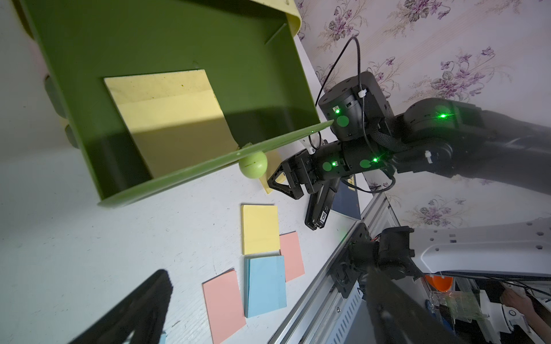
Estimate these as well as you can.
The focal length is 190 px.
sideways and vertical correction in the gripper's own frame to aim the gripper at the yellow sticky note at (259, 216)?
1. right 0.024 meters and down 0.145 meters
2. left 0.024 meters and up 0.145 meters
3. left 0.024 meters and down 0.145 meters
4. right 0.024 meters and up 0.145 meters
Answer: 3.
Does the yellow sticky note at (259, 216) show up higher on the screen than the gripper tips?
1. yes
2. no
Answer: 1.
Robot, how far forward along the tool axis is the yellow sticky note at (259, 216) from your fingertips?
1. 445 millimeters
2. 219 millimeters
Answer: 2.
